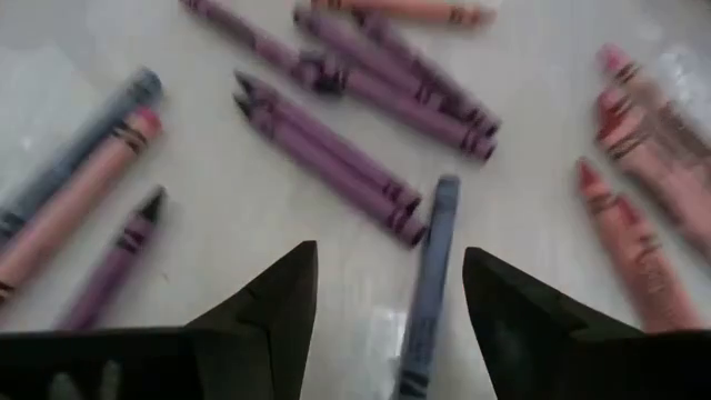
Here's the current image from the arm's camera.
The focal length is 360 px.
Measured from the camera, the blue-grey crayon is 12.2 centimeters away.
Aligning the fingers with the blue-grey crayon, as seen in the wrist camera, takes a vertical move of 1.3 centimeters down.
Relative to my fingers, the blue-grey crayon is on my right.
